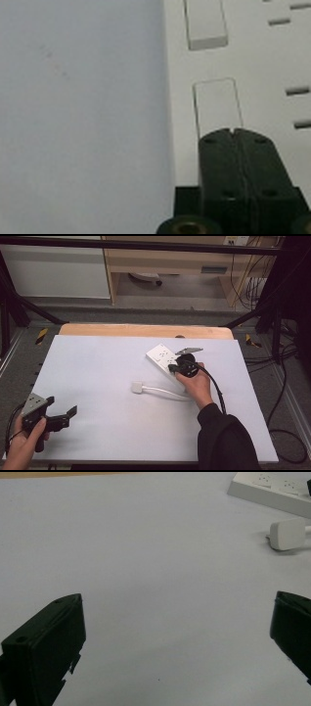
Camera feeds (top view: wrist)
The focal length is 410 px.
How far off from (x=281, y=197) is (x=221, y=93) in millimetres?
65

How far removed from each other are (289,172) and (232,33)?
0.189 ft

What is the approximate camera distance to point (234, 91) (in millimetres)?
132

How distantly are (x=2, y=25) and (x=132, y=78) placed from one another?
77 millimetres

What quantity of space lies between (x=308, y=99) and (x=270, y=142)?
34 millimetres

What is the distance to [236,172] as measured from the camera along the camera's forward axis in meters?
0.083

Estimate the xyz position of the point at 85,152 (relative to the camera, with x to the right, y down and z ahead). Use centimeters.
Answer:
(-2.6, 1.3, 15.9)

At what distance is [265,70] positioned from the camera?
0.134 meters

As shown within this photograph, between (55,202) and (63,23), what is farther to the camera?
(63,23)

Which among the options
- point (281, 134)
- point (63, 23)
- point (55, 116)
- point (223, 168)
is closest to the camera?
point (223, 168)

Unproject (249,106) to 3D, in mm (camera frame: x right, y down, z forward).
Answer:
(30, -3, 128)

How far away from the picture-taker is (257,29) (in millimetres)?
145

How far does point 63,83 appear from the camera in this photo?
18.1 centimetres

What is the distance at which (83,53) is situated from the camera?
0.618 ft

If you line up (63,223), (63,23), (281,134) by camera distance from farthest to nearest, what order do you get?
(63,23)
(63,223)
(281,134)

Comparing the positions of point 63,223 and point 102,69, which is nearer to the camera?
point 63,223

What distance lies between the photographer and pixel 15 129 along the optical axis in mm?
172

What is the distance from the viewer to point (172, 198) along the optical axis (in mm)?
142

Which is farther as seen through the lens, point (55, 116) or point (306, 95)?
point (55, 116)

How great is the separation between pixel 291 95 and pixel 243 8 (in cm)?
4.1

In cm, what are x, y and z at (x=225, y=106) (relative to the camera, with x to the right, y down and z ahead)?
(2.3, -0.3, 13.0)

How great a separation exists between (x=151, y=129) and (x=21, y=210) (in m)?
0.055

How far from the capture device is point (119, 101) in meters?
0.170
